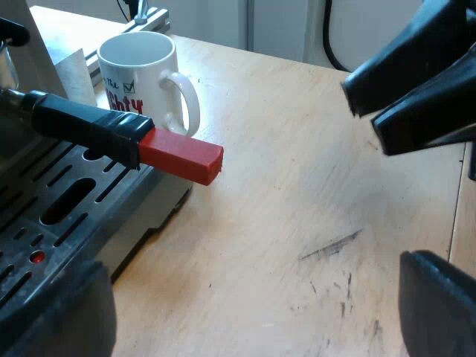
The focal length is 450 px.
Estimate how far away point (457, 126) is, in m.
0.215
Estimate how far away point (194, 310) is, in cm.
35.5
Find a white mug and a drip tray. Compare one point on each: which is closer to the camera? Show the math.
White mug: at (141, 78), depth ≈ 45.4 cm
Drip tray: at (52, 197), depth ≈ 36.4 cm
Compare the depths: 36.4 < 45.4
Closer: drip tray
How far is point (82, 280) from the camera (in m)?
0.103
